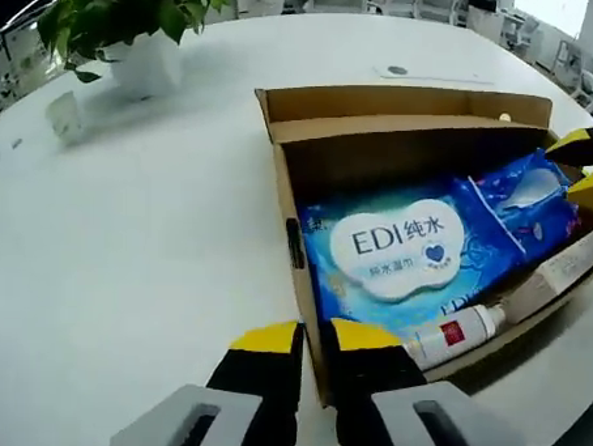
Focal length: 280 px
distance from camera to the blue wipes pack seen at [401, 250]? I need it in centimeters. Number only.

19.1

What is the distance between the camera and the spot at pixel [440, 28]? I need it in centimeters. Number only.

74.3

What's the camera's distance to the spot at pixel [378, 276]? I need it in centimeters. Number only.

18.4

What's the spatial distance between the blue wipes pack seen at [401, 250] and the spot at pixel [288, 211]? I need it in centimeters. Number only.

9.6

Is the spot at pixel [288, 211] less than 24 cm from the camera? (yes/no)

Yes

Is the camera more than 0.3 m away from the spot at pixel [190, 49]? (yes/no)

Yes

